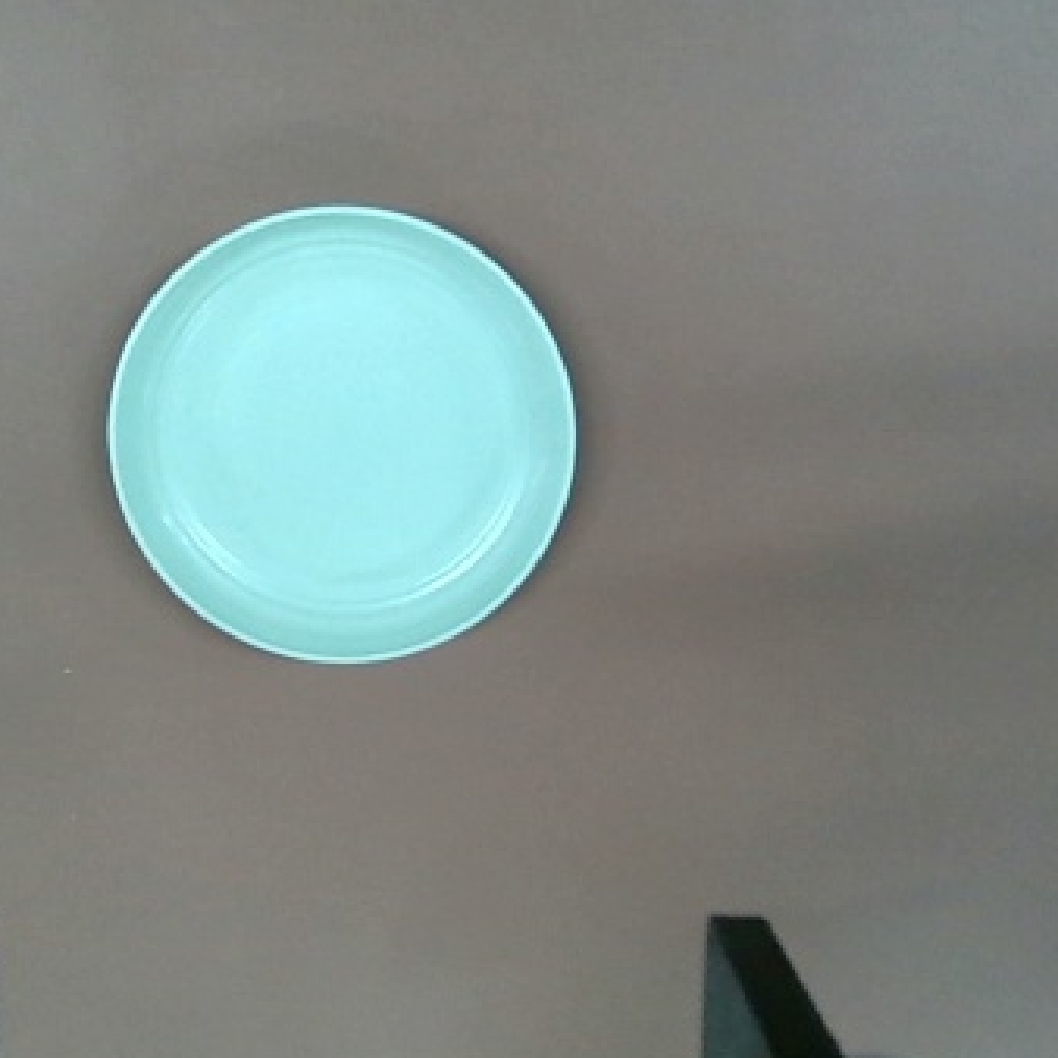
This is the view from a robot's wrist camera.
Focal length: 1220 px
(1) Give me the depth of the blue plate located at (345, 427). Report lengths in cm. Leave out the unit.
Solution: 53.6
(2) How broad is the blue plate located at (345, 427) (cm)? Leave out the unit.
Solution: 19.8
